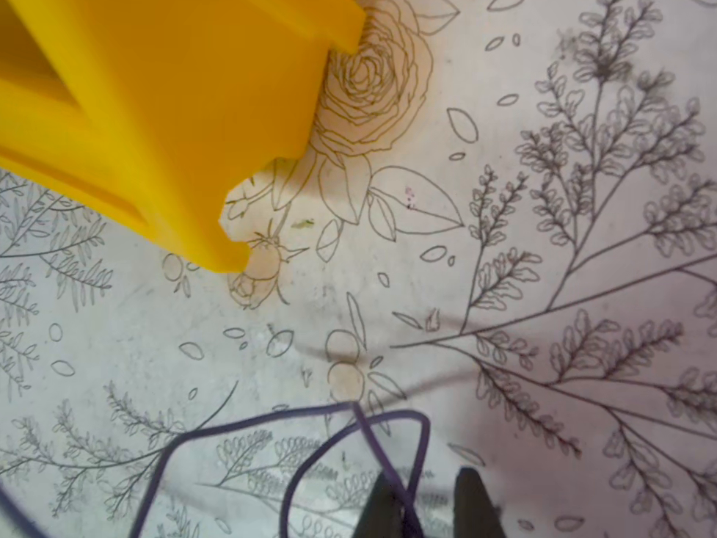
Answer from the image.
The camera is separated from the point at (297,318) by five inches.
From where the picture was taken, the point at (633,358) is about four inches away.
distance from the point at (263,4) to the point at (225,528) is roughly five inches
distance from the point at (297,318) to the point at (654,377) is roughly three inches
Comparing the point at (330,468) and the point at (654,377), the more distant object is the point at (330,468).
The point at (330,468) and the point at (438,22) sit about four inches from each other.
